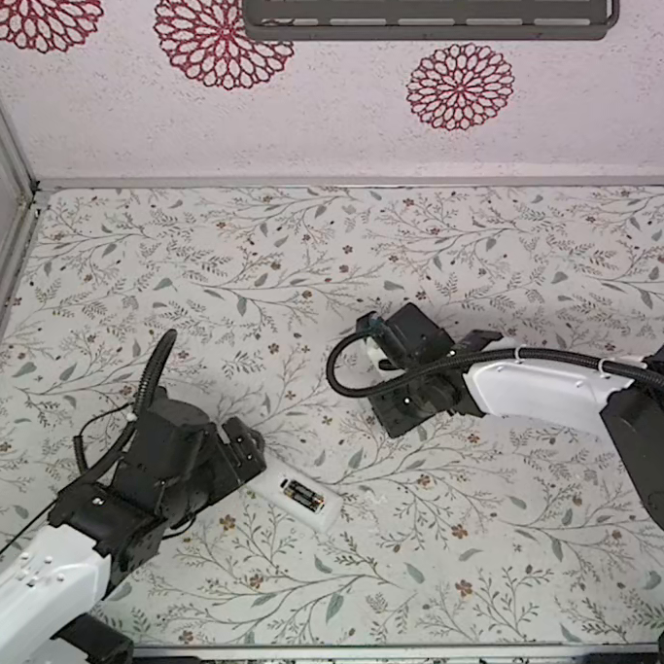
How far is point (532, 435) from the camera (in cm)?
94.5
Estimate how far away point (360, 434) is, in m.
0.948
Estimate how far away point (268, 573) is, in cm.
83.6
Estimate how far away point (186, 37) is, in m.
1.071
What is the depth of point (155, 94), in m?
1.141
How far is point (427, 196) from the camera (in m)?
1.228
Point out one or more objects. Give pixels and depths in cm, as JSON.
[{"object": "black AAA battery", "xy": [302, 494], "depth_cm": 87.7}]
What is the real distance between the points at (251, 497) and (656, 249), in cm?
73.2
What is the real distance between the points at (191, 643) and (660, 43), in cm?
102.3
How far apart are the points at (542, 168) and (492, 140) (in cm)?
11.3
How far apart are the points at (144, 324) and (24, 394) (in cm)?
18.3
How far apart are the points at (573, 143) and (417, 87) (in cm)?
29.8
